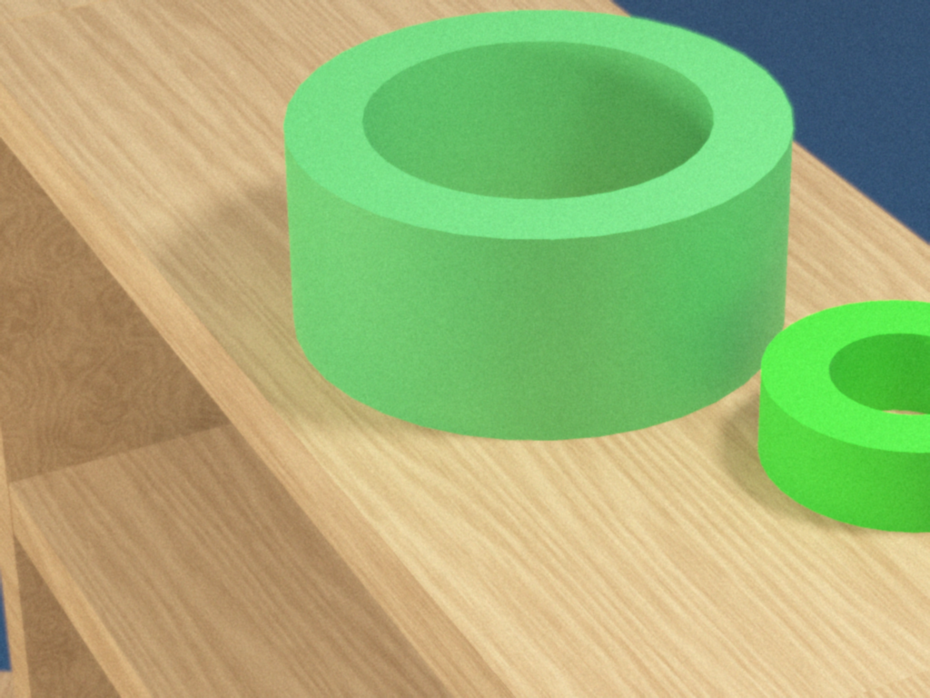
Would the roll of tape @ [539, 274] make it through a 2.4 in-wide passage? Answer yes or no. no
